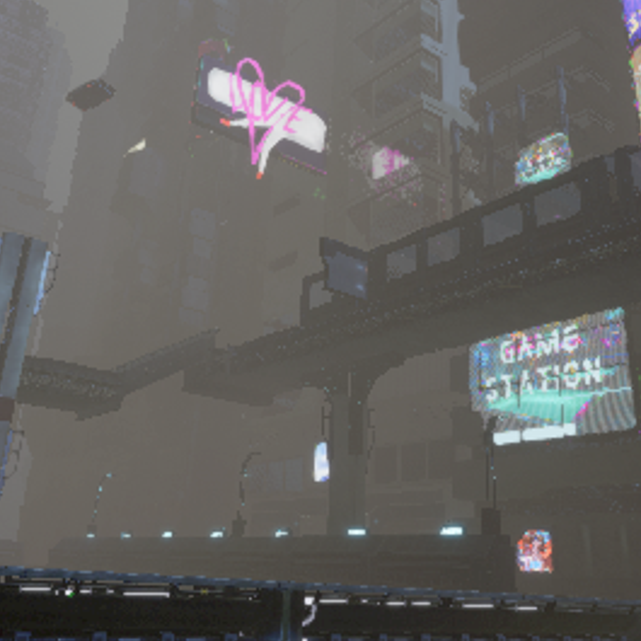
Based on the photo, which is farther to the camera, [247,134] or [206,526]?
[206,526]

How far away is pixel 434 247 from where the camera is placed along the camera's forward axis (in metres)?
58.2

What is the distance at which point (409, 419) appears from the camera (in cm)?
5465

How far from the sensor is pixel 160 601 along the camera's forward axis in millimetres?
14675

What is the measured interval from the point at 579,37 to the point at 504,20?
566 centimetres

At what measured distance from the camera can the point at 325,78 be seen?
242 feet

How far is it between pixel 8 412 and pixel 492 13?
3854 centimetres

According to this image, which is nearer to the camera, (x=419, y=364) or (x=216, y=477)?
(x=419, y=364)

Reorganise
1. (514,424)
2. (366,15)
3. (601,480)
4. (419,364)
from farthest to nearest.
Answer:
(366,15) > (419,364) > (514,424) > (601,480)

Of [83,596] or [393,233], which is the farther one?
[393,233]

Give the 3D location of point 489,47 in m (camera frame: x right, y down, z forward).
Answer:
(11.30, -18.45, 49.93)

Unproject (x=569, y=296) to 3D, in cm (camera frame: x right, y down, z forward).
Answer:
(1008, -117, 3150)

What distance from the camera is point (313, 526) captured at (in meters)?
60.1

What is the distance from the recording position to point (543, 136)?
4623cm

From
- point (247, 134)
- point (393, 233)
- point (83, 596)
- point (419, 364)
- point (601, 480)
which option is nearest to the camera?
point (83, 596)

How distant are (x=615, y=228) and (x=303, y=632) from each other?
17605mm

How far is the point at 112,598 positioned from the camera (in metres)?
14.1

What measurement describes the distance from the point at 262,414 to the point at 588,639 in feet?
161

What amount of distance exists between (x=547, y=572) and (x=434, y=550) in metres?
10.2

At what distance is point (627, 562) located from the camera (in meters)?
35.7

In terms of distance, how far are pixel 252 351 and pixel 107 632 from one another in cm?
3045

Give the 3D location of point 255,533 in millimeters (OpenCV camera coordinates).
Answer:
(-5362, 16881, 65730)

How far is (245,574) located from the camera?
40916mm
